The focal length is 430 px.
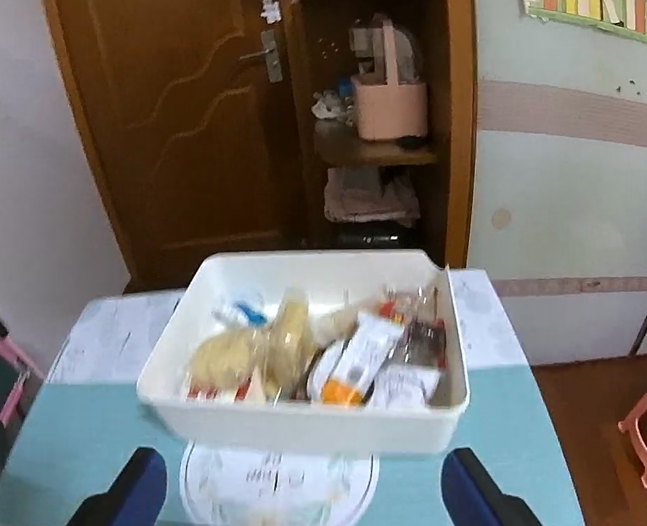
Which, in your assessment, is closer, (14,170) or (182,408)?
(182,408)

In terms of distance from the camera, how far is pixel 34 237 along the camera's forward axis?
3.861 feet

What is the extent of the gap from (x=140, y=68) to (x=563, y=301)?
63.71 inches

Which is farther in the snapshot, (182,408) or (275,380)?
(275,380)

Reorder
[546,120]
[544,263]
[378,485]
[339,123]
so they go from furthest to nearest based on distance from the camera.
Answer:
1. [339,123]
2. [544,263]
3. [546,120]
4. [378,485]

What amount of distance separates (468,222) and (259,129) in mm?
870

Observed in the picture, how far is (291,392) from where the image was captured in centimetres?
42.8

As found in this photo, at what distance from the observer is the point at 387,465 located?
37.5 cm

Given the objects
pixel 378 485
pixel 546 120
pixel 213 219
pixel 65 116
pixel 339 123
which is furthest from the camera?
pixel 213 219

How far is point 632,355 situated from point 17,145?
225.7 centimetres

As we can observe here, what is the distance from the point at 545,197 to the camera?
3.128ft

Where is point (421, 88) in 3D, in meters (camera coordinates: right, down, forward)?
(0.239, -0.436, 0.971)

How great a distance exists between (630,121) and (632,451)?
0.944 metres

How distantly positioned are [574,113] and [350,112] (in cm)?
66.5

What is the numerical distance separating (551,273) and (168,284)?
1.549m

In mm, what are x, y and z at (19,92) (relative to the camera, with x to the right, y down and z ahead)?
(-989, -629, 1083)

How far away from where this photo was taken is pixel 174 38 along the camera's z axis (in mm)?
1305

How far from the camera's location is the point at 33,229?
1171 millimetres

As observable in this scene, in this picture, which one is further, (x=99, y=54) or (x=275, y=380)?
(x=99, y=54)

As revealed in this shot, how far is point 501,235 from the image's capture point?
1017 millimetres

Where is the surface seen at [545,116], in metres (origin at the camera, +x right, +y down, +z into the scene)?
(0.502, -0.353, 0.840)

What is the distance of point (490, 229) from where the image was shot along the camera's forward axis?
1.010 metres

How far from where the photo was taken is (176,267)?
72.55 inches
